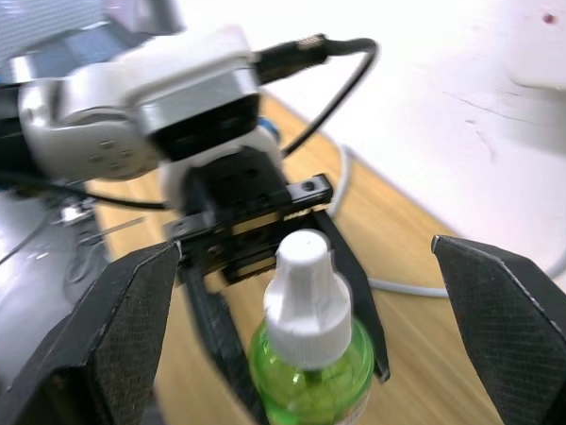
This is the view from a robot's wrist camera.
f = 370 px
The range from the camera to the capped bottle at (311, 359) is 11.2 cm.
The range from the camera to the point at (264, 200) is 15.5 cm.
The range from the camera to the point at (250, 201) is 15.3 cm.
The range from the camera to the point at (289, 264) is 9.7 cm.
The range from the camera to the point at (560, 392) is 6.1 cm.
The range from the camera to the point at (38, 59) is 78.9 cm.
